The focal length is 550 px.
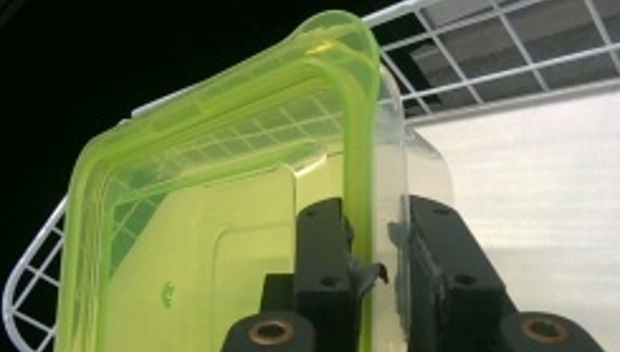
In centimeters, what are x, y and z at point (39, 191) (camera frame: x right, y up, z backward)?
(-53.7, -3.2, -110.6)

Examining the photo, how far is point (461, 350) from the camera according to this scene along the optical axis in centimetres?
7.8

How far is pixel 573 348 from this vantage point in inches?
2.63

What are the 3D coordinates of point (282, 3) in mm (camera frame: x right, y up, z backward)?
(-69, 432, -1422)

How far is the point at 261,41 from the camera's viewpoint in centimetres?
142.2

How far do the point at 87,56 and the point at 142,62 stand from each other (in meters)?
0.12

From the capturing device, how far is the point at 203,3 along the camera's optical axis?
4.426 feet

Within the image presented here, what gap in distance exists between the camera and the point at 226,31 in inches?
54.33

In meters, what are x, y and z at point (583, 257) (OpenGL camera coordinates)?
(0.074, -0.022, -0.145)

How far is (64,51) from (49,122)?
14.8 cm

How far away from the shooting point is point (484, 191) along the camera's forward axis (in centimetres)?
18.7

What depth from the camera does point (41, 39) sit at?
1115 millimetres

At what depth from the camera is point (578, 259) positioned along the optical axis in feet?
0.48

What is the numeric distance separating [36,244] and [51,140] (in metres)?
0.88

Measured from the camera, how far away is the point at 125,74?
122.4 cm

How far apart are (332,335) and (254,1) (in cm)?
138.0
